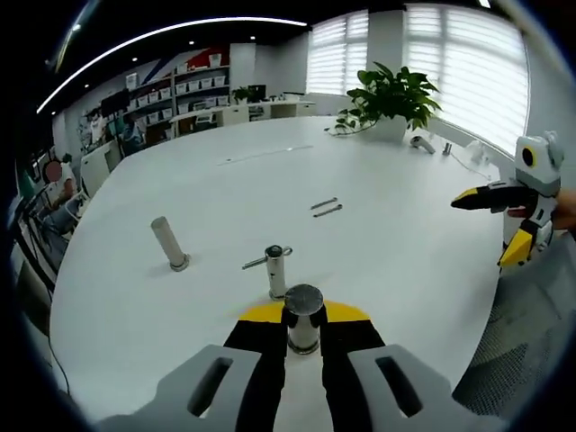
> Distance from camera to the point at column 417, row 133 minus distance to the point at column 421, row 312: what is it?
Close to 85.9 cm.
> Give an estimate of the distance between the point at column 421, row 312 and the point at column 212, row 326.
I'd say 20.7 cm.
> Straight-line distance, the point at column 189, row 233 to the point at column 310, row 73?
Around 441.2 cm.
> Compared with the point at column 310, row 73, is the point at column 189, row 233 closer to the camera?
Yes
